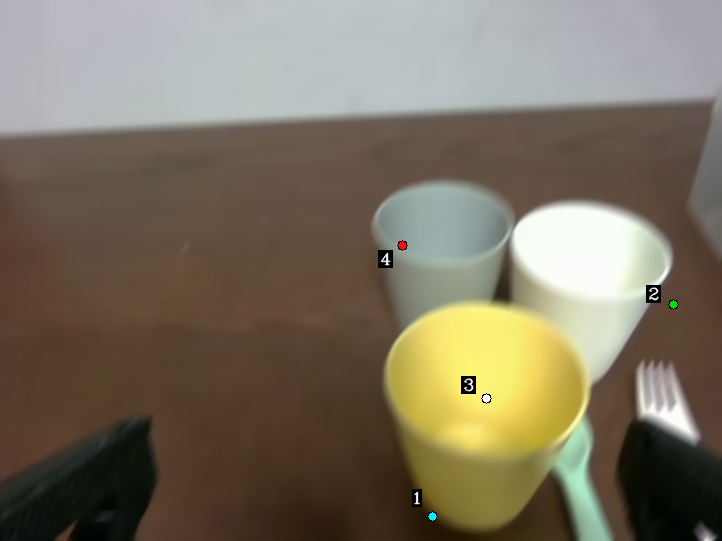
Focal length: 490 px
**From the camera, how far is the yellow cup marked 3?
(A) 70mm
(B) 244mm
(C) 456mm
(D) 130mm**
B

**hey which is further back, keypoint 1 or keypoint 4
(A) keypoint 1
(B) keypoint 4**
B

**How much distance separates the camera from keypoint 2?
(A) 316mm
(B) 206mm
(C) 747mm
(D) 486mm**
A

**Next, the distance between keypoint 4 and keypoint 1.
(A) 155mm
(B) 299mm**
A

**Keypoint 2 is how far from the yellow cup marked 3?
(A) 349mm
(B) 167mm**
B

